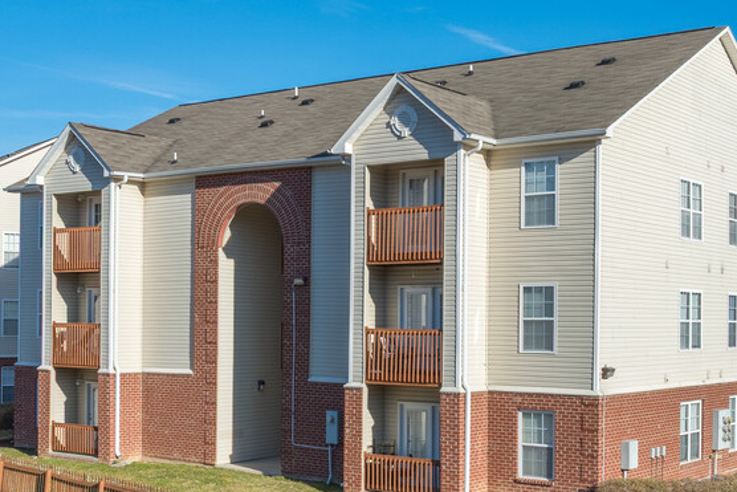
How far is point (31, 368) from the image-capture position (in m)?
32.2

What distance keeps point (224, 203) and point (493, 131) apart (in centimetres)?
853

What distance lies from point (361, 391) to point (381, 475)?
2.08 meters

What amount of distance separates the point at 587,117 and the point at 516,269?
3.88 metres

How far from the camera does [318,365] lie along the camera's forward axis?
26.6 m

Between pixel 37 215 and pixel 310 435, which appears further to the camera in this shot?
pixel 37 215

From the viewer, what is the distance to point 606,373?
73.8 ft

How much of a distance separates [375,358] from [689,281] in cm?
903

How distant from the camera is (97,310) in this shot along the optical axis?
101 ft

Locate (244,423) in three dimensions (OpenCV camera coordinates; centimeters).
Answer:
(-370, 530, 2928)

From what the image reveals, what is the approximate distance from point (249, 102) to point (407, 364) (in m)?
14.5

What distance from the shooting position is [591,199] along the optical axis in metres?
22.8

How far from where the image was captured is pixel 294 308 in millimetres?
27333

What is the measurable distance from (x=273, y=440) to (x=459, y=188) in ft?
37.4

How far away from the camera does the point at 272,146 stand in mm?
28588

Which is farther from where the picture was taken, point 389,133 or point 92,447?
point 92,447

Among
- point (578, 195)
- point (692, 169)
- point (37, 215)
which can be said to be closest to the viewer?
point (578, 195)

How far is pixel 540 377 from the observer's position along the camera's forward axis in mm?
23107

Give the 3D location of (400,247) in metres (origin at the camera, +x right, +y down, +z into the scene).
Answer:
(0.77, 0.04, 23.92)

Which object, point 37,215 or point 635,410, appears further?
point 37,215

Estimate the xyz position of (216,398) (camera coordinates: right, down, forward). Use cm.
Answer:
(-440, 442, 2846)

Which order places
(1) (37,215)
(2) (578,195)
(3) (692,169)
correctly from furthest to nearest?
1. (1) (37,215)
2. (3) (692,169)
3. (2) (578,195)

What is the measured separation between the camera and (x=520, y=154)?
23.8 metres
